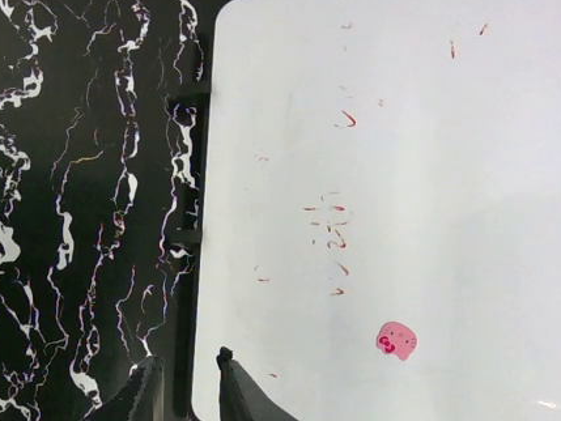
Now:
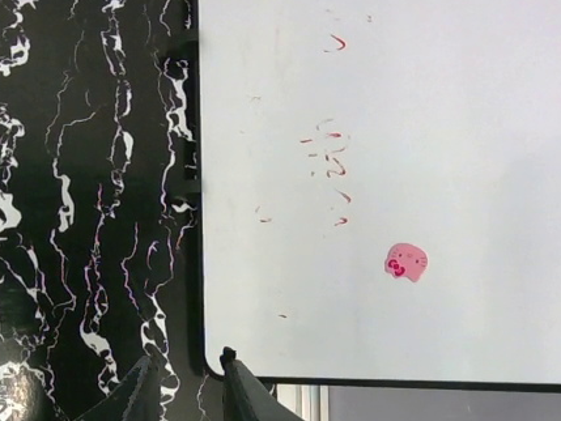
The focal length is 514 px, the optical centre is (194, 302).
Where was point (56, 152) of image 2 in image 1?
[61, 188]
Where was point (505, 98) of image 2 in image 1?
[501, 201]
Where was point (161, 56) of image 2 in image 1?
[171, 101]
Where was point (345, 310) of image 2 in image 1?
[335, 378]
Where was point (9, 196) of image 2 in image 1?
[10, 230]
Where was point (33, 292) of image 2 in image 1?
[26, 328]
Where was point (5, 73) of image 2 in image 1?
[16, 105]
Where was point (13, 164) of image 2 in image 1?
[16, 197]
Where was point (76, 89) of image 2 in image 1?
[85, 127]
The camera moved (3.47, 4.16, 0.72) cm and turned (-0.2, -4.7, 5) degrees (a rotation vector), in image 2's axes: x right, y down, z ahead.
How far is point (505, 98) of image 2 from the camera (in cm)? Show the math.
Same point in image 1: (501, 201)
Lens distortion: small
Corrected for the turn = (501, 201) rotated by (0.2, 4.7, -5) degrees = (551, 164)
Parallax in y = 164 − 98 = 66 px
Pixels from centre = 164 − 302 = -138 px
Depth = (focal length × move down − pixels from centre × move ahead) / parallax = (514 × 4.16 − (-138) × 0.72) / 66 = (2138.24 − (-99.36)) / 66 = 2237.6 / 66 = 33.9 cm
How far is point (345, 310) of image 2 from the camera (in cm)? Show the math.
Same point in image 1: (335, 378)
Lens distortion: small
Corrected for the turn = (335, 378) rotated by (0.2, 4.7, -5) degrees = (388, 363)
Parallax in y = 363 − 310 = 53 px
Pixels from centre = 363 − 302 = 61 px
Depth = (focal length × move down − pixels from centre × move ahead) / parallax = (514 × 4.16 − 61 × 0.72) / 53 = (2138.24 − 43.92) / 53 = 2094.32 / 53 = 39.5 cm
